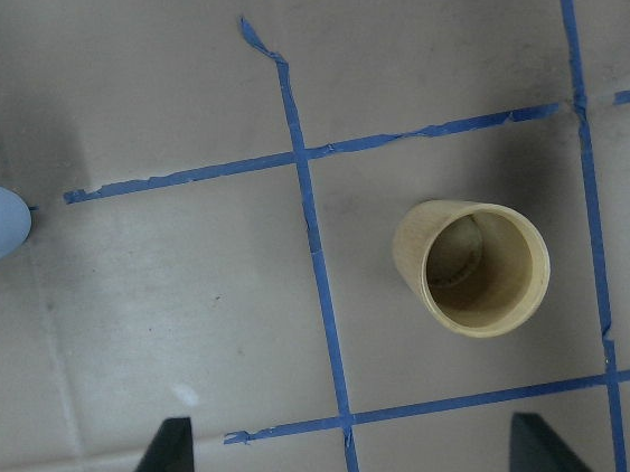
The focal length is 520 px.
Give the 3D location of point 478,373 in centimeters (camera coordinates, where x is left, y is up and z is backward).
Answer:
(-14.5, -12.2, -45.9)

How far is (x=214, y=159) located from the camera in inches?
17.45

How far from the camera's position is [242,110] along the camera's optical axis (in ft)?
1.437

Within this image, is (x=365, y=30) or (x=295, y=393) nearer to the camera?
(x=365, y=30)

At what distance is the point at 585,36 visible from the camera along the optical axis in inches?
16.73

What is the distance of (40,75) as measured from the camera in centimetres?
43.8

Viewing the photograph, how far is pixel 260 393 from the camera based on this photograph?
1.529 feet

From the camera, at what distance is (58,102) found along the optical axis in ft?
1.446

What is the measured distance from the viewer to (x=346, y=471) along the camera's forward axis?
0.473 metres

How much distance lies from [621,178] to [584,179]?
3.1cm

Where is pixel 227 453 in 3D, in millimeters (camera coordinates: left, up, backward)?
(80, -199, -473)

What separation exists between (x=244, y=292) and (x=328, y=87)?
0.190 m

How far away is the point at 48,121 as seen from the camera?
443mm

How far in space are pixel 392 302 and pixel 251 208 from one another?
14.8cm

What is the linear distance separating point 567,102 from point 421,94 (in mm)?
122

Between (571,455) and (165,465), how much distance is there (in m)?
0.094

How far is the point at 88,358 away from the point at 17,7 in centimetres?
30.9

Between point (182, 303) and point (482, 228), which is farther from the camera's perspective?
point (182, 303)

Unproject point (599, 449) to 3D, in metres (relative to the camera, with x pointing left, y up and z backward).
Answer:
(-0.256, -0.193, -0.465)

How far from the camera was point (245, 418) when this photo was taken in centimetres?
46.9
